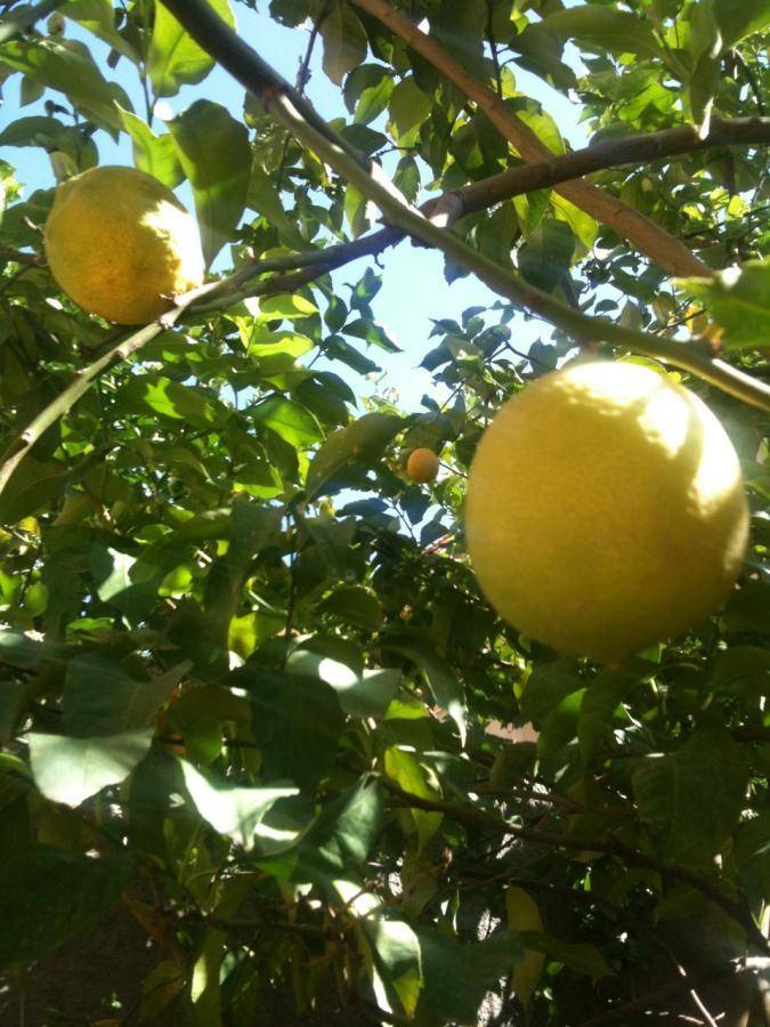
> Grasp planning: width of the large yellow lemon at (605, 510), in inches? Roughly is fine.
To grasp the large yellow lemon at (605, 510), the gripper must open about 3 inches.
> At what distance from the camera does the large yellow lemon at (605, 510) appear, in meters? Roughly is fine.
The distance from the camera to the large yellow lemon at (605, 510) is 0.36 meters.
